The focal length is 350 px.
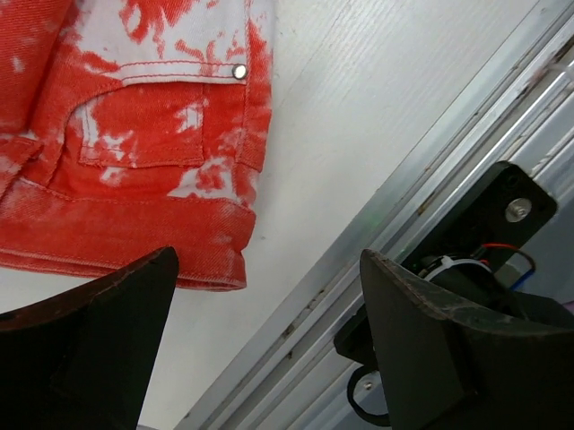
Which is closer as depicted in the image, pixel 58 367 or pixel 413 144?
pixel 58 367

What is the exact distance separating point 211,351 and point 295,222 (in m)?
0.132

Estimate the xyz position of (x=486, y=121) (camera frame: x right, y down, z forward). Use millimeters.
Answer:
(138, -65, 233)

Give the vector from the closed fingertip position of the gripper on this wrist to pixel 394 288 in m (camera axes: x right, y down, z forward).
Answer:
(0.040, 0.004, -0.044)

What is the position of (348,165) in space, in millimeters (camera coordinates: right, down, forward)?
(44, -35, 230)

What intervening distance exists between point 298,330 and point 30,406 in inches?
9.45

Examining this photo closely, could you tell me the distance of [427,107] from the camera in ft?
0.719

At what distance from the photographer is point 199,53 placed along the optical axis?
0.611 feet

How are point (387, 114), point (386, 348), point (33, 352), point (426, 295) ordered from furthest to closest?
point (387, 114), point (386, 348), point (426, 295), point (33, 352)

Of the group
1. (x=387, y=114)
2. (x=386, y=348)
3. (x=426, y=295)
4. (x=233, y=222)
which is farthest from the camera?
(x=387, y=114)

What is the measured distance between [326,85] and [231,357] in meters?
0.223

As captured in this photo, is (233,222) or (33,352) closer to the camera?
(33,352)

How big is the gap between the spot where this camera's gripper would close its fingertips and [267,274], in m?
0.113

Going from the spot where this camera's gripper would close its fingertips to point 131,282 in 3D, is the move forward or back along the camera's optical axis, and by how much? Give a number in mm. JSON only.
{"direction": "back", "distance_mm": 43}

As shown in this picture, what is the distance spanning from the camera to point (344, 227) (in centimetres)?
25.1

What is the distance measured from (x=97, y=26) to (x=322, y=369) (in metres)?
0.301

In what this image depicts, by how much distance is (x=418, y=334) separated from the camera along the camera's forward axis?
3.42 inches

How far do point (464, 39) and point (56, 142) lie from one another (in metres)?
0.242

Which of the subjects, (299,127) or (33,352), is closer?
(33,352)

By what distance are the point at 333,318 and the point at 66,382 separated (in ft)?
0.783

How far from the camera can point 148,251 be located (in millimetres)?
173

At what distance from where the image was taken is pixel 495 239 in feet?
0.884

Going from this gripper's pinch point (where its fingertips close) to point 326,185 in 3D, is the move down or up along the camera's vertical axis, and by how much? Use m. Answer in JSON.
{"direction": "up", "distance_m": 0.038}

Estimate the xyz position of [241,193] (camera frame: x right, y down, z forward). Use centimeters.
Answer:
(-2.1, -1.4, 19.5)

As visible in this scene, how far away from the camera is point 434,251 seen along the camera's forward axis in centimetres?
26.3

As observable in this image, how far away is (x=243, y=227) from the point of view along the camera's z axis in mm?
187

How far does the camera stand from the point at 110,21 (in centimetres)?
17.6
